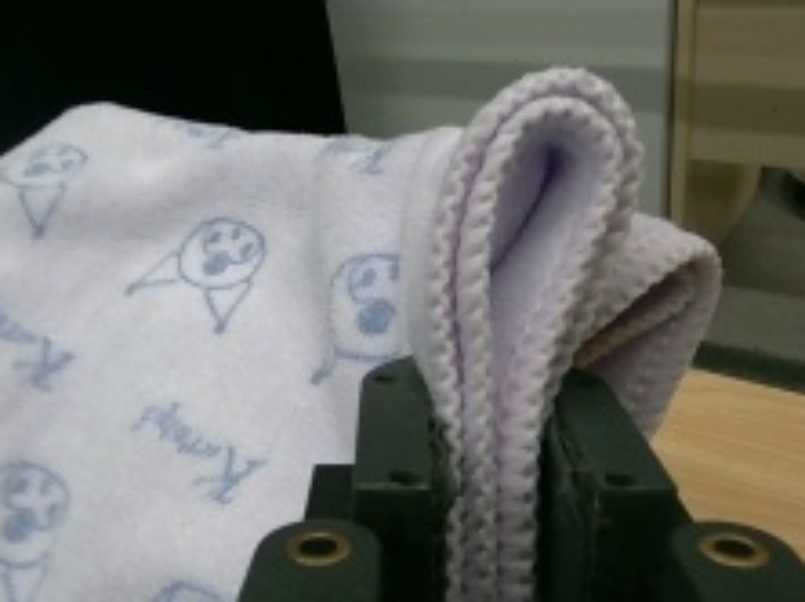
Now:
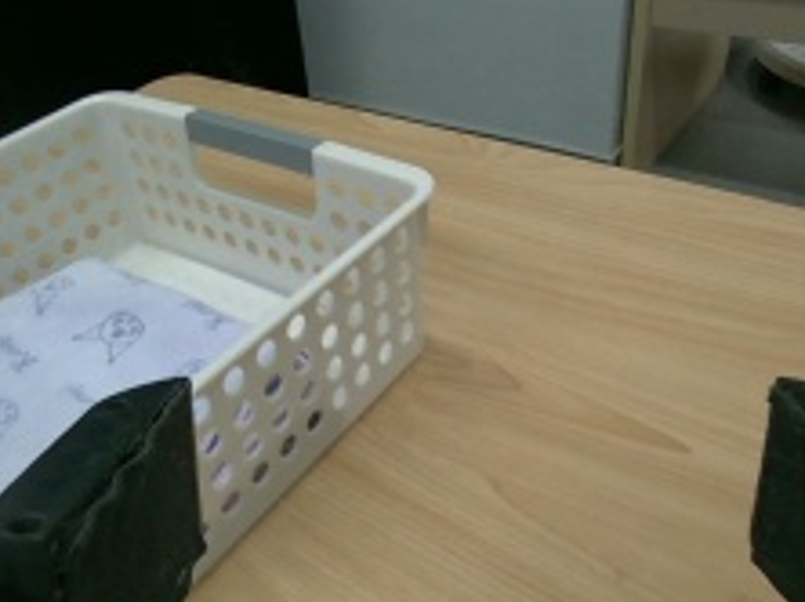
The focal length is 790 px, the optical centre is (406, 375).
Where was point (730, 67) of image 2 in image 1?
[763, 182]
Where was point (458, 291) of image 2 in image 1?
hidden
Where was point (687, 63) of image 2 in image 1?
[722, 184]
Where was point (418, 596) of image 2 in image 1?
out of view
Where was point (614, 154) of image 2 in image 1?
hidden
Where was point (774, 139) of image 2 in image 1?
out of view
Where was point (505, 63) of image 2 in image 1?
hidden
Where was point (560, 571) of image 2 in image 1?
out of view
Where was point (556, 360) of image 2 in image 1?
hidden
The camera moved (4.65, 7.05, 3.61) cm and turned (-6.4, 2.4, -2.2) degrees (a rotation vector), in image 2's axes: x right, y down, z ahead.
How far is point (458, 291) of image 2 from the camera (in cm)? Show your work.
In image 1: hidden, so can't triangulate
Depth ≈ 37.8 cm
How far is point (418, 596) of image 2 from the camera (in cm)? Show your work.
In image 1: out of view, so can't triangulate
Depth ≈ 25.9 cm
